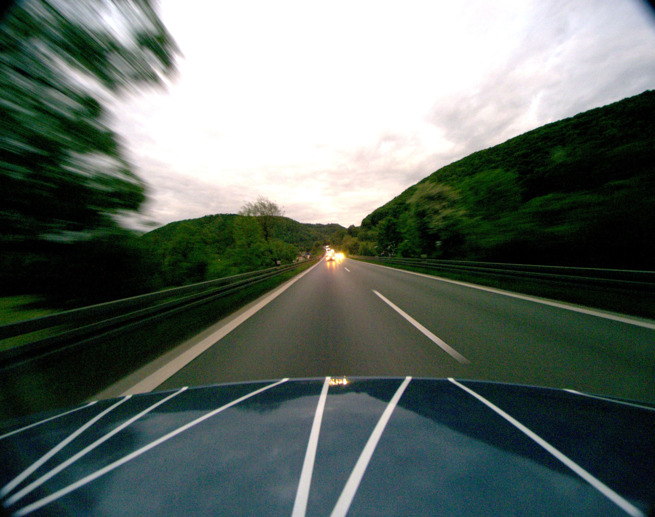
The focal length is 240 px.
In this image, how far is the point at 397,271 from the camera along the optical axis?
762 inches

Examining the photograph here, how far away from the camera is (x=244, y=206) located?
166ft

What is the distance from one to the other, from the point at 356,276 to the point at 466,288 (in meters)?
8.51

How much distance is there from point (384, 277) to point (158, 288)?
1247 cm

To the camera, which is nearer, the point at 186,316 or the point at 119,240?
the point at 186,316

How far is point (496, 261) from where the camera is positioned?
46.4ft

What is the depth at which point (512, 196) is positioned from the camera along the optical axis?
24.8 meters

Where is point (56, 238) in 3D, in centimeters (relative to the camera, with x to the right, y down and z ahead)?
(-882, -64, 783)

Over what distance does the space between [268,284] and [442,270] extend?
9.93m

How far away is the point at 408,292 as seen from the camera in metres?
9.59

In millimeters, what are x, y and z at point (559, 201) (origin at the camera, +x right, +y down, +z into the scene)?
(15076, -3666, 15390)

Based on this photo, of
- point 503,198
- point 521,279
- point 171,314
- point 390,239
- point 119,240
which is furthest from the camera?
point 390,239

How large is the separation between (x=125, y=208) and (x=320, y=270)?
17.7 m

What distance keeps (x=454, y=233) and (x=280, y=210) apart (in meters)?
31.6

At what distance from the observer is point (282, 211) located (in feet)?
146

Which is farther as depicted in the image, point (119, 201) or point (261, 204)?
point (261, 204)

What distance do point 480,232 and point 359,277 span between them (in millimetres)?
9274

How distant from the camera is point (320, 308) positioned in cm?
750

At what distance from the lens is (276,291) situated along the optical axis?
1168 centimetres

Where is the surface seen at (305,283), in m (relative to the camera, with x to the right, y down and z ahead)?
(-1.30, 1.51, 14.38)

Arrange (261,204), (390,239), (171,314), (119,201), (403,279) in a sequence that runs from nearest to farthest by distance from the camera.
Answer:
(171,314) < (119,201) < (403,279) < (261,204) < (390,239)

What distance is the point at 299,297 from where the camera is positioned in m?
9.67

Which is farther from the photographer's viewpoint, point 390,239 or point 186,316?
point 390,239
